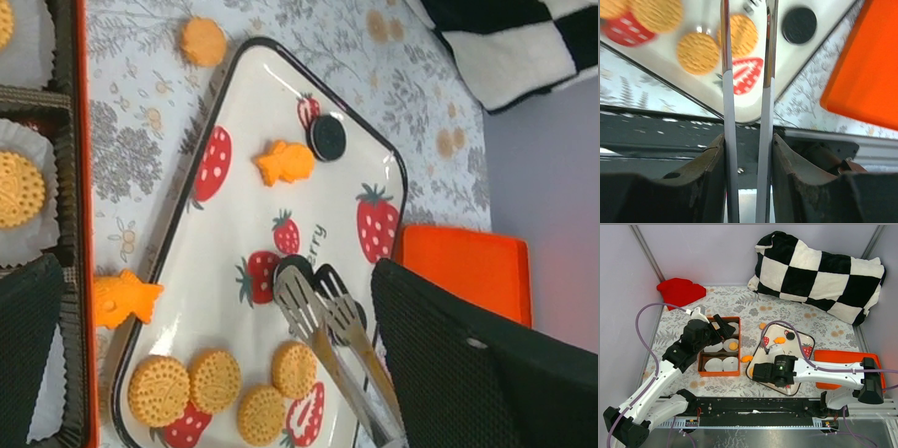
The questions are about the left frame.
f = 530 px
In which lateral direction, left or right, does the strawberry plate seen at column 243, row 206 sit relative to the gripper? right
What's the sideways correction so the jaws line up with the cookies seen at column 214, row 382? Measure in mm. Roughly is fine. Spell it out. left: seven millimetres
